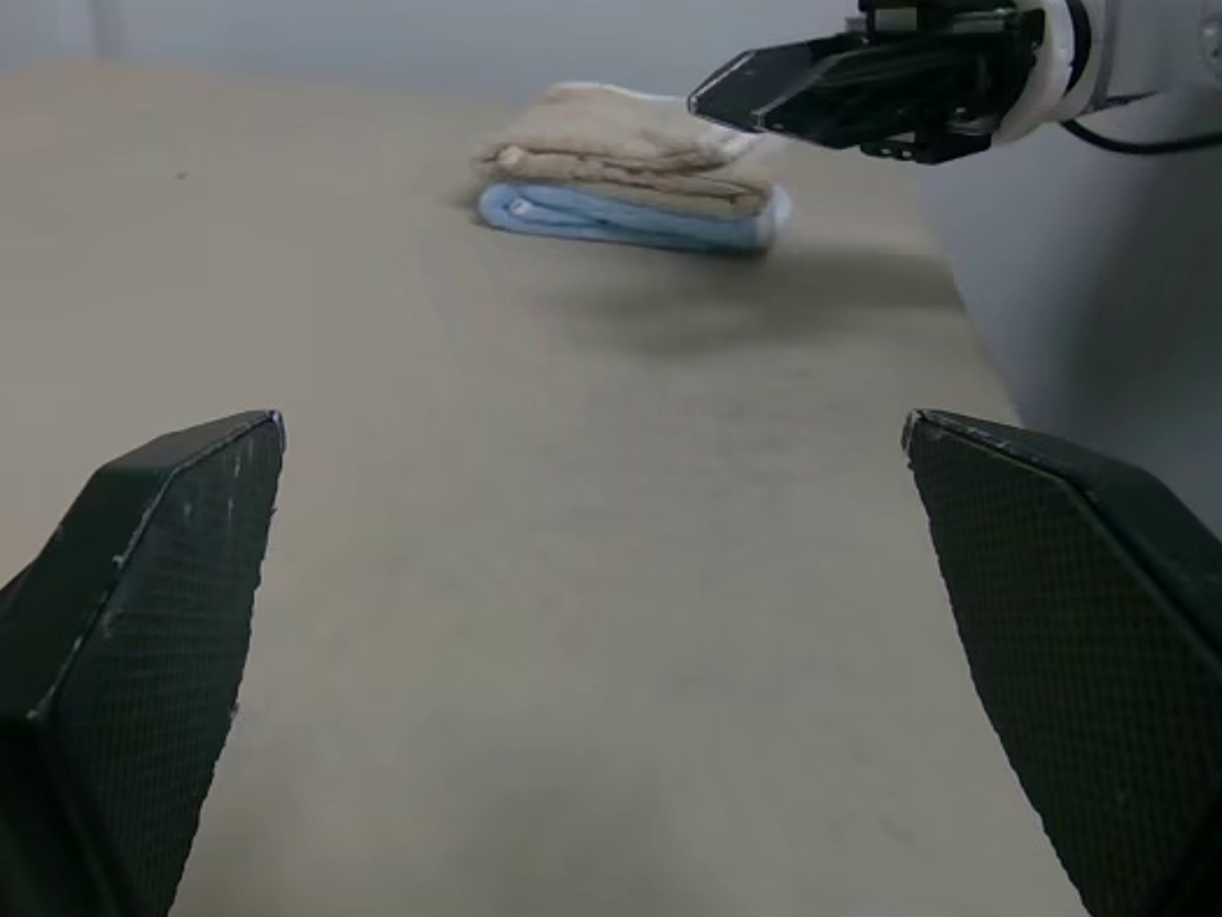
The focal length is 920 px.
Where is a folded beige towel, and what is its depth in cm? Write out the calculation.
Location: (609, 127)
Endpoints: (510, 126), (777, 171)
Span in pixels = sqrt((777 - 510)^2 + (171 - 126)^2) = 271 px
Actual span ≈ 14.8 cm
Distance from the camera = focal length * actual span / span in pixels = 920 * 14.8 / 271 = 50.2 cm
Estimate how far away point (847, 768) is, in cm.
20.4
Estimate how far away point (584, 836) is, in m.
0.187
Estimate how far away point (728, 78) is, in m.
0.335
